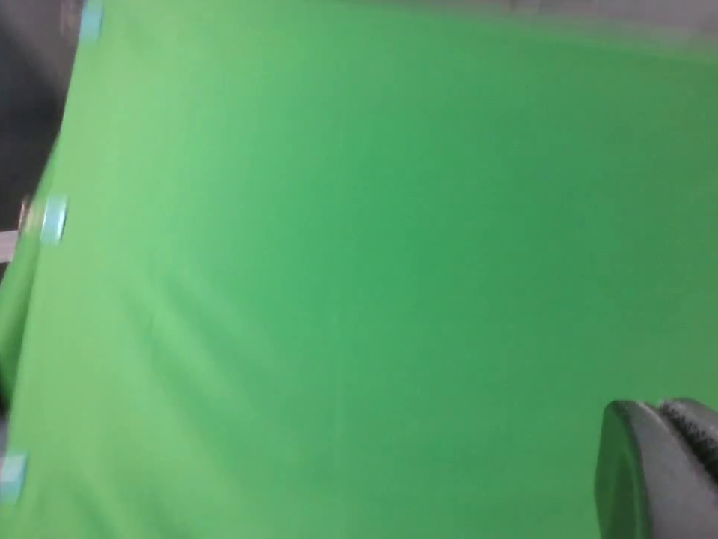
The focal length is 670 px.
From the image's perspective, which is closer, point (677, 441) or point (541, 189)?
point (677, 441)

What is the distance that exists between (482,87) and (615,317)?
20.7cm

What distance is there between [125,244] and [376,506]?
0.874 feet

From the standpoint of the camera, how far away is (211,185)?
0.52 metres

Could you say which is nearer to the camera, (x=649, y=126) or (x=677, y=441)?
(x=677, y=441)

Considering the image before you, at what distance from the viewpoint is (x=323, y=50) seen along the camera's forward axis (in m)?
0.54

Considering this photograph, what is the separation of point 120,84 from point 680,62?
17.75 inches

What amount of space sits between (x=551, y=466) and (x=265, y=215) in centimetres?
27.4

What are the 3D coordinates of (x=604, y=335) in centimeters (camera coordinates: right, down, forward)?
(18.0, 4.9, 48.7)

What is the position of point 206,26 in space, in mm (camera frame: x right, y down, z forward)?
(-117, -188, 536)

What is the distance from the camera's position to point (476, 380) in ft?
1.56

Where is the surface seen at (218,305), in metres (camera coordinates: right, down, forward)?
(-0.102, 0.026, 0.499)

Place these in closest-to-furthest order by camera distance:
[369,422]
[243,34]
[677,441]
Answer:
[677,441] < [369,422] < [243,34]

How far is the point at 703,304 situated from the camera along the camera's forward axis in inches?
19.58

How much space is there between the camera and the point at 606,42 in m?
0.55

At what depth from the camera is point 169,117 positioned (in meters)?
0.53

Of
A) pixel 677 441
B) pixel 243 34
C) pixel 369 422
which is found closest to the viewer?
pixel 677 441

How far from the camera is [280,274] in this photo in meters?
0.50

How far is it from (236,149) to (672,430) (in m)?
0.46

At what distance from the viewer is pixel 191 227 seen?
51.6 cm

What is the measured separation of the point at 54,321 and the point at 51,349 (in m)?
0.02

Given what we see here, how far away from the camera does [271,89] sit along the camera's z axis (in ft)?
1.74

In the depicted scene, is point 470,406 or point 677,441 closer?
point 677,441
